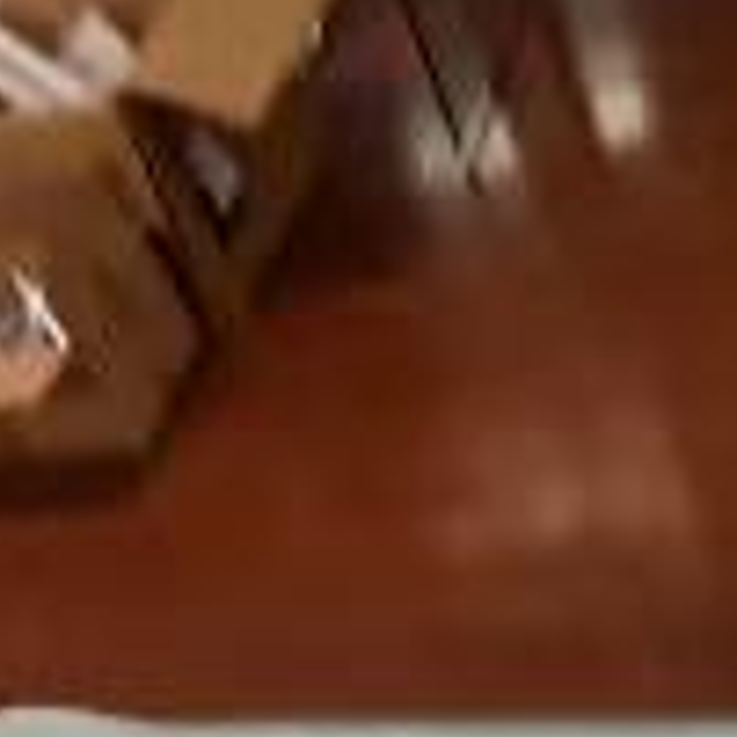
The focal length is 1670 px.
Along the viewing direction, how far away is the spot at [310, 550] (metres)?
Its depth is about 1.041 m.
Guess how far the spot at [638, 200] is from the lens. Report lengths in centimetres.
Maybe 120.1 cm.
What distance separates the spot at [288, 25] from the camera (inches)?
Somewhere near 50.7 in.
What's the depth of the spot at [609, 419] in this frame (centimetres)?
Approximately 103.6 cm.
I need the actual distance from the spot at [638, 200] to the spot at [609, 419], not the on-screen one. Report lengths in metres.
I'd say 0.222 m.
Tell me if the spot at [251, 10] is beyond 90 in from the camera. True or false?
false
